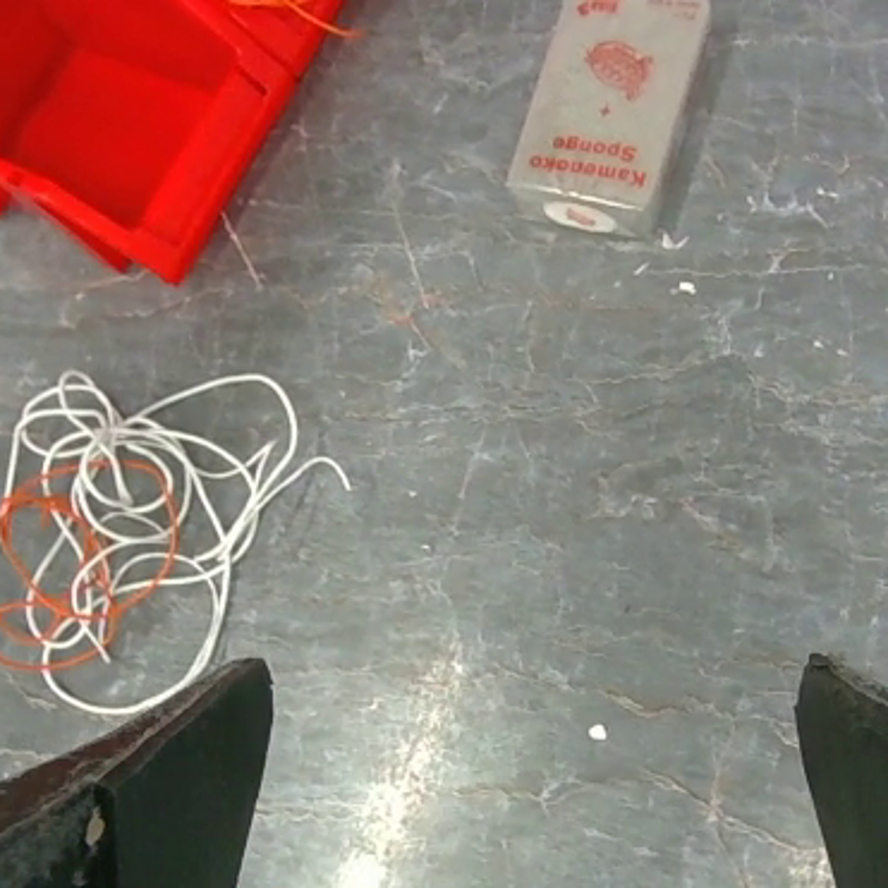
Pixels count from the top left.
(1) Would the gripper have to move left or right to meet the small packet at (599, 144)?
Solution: right
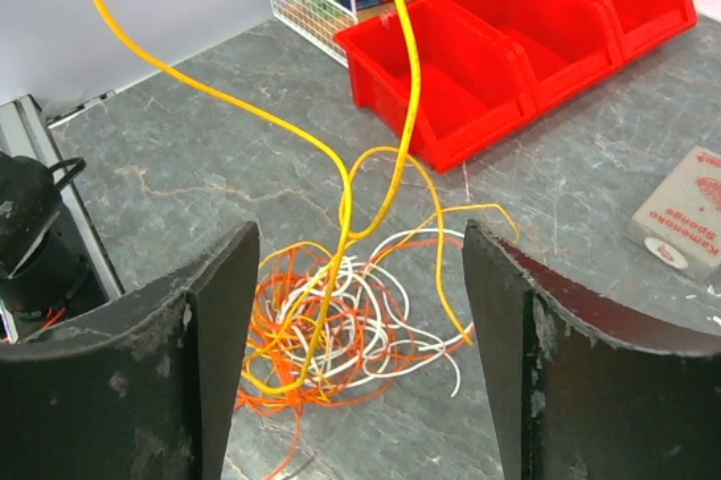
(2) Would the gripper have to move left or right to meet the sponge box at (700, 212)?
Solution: right
